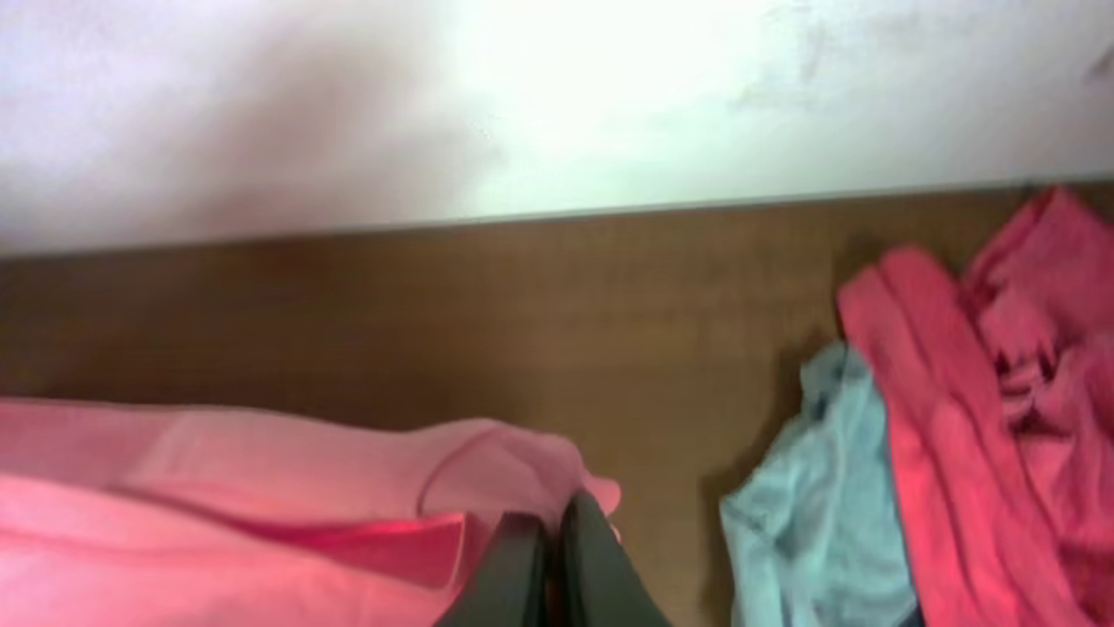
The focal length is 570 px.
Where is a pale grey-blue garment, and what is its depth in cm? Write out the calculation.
Pixel: (810, 514)
Edges: (722, 501), (892, 481)
Span in the image = √((892 − 722)² + (501 − 481)²) = 171 px
Real span ≈ 12.7 cm
Depth = focal length × real span ÷ span in the image = 570 × 12.7 ÷ 171 = 42.3 cm
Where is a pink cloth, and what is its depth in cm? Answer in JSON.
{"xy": [195, 516], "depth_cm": 23.9}
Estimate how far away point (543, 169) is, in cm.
48.3
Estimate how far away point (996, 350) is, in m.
0.410
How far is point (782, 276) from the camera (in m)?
0.494
